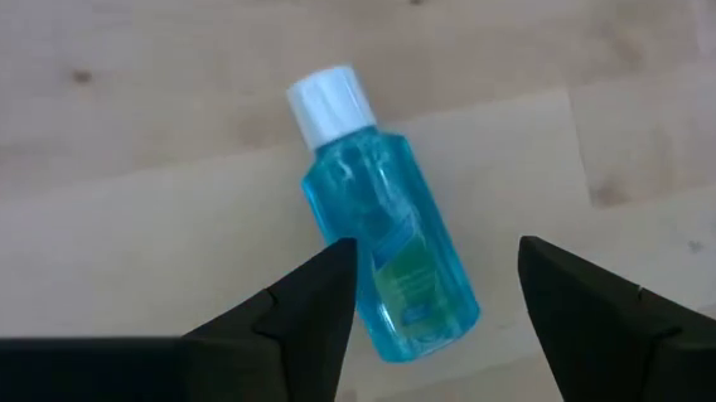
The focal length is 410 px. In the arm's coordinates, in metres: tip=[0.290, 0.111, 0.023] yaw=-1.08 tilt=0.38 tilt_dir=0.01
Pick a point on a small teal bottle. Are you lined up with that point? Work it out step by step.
Small teal bottle: at (385, 237)
Where the gripper would land: (420, 240)
Gap right in the image ≈ -0.011 m
Gap up in the image ≈ 0.001 m
Image right, in the arm's axes = (cos(yaw), sin(yaw)) = (cos(-1.08), sin(-1.08)) = (0.471, -0.882)
Image up, in the arm's axes = (-sin(yaw), cos(yaw)) = (0.882, 0.471)
Move = gap right × image right + gap up × image up = -0.011 × (0.471, -0.882) + 0.001 × (0.882, 0.471) = (-0.004, 0.010) m
New position = tip + move = (0.290, 0.111) + (-0.004, 0.010) = (0.286, 0.121) m
Length of the move = √((-0.004)² + 0.010²) = 0.011 m
Lined up (within 0.02 m)? 0.011 < 0.02, so yes
